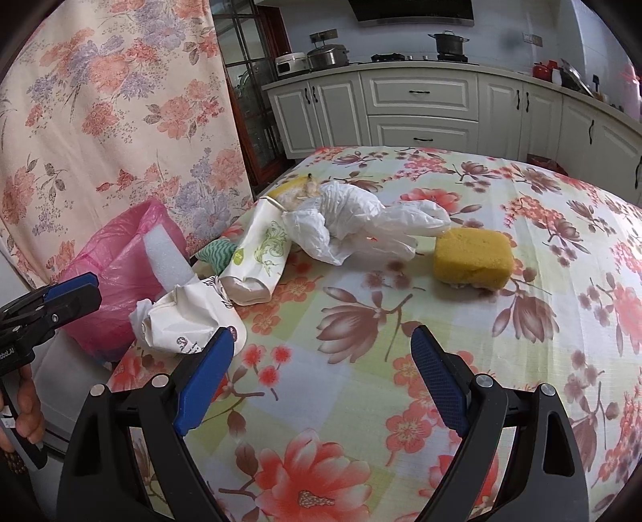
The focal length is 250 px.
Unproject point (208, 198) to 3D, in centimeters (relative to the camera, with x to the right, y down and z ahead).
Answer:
(-30.6, -17.8, 59.6)

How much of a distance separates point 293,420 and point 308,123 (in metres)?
1.902

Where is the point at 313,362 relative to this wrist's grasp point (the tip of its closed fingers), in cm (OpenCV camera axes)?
(-0.8, 3.3, 4.0)

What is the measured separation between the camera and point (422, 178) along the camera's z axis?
12.38 inches

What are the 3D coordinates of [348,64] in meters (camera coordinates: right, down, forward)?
(0.196, -1.517, 1.408)

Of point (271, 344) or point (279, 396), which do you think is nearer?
point (279, 396)

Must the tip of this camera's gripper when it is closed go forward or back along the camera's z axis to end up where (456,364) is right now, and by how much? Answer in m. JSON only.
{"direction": "back", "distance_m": 0.052}

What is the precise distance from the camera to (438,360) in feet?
0.273

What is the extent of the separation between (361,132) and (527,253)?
1624 mm

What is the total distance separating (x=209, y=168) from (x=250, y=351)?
564 mm

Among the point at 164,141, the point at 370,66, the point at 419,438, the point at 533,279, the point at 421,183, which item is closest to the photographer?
the point at 419,438

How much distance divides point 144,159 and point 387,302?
1.819ft

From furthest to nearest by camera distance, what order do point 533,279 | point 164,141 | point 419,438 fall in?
point 164,141 > point 533,279 > point 419,438

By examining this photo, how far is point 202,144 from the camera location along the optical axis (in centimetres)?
53.5

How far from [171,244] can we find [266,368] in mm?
143

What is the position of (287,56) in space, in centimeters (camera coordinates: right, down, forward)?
(-28.2, -166.1, 143.2)

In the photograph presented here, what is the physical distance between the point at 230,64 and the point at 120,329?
209.7 centimetres

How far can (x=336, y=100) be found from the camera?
1414 mm

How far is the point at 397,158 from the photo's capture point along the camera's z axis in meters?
0.377

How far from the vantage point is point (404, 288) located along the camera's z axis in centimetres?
19.5

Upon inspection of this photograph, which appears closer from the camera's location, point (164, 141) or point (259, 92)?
point (164, 141)

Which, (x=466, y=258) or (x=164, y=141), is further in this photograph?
(x=164, y=141)

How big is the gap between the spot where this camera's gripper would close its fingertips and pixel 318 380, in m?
0.052

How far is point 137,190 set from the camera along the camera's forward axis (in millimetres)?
410

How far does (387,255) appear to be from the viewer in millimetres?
226

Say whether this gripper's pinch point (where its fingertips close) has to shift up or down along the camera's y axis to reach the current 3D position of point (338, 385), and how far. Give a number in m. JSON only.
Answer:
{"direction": "down", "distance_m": 0.044}

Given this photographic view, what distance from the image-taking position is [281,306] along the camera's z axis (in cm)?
21.2
